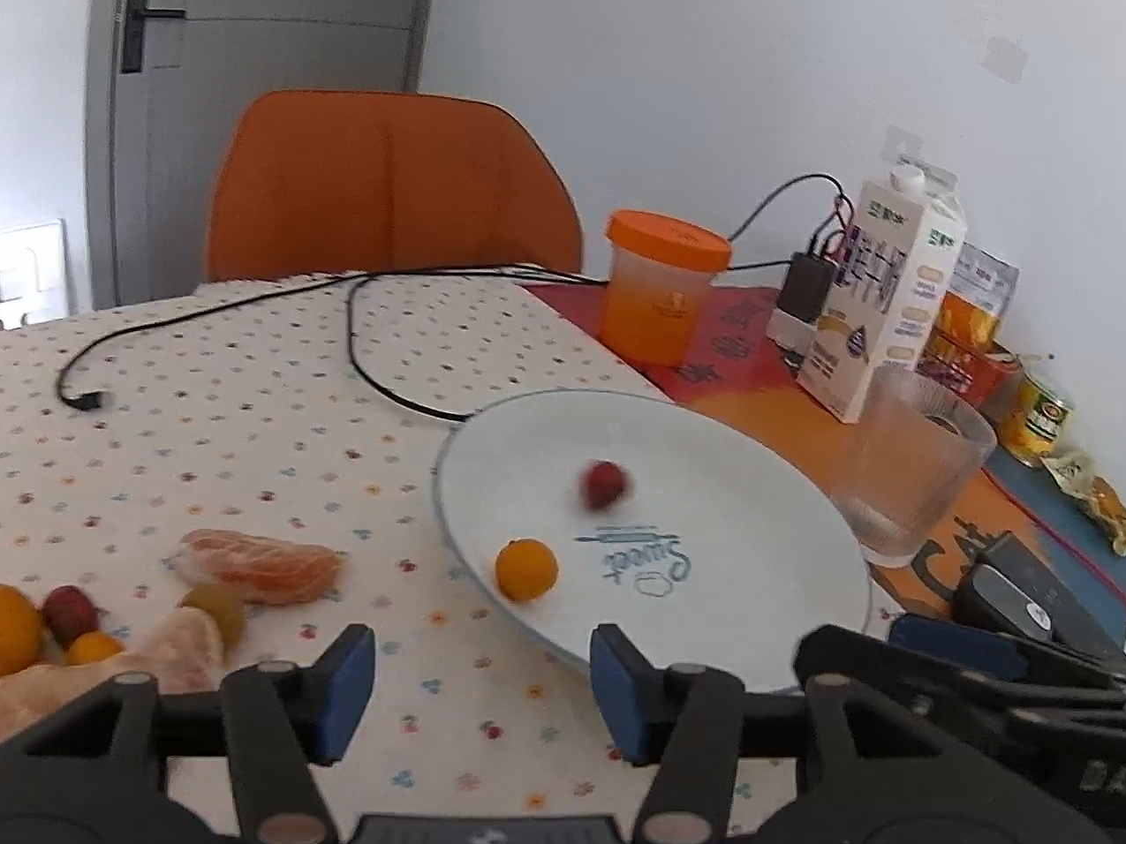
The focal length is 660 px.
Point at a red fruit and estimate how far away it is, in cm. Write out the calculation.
Location: (605, 483)
Edge pixels: (583, 504), (621, 467)
Apparent size = √((621 - 583)² + (504 - 467)²) = 53 px
Physical size ≈ 2.7 cm
Distance = focal length · physical size / apparent size = 660 · 2.7 / 53 = 33.6 cm
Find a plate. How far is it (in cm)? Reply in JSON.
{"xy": [742, 600], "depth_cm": 29.1}
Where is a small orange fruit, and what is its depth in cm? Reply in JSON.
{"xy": [525, 569], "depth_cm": 24.3}
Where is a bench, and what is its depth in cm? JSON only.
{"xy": [53, 459], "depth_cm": 30.0}
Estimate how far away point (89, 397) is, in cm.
33.8
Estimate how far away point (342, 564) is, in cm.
26.7
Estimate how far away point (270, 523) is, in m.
0.29
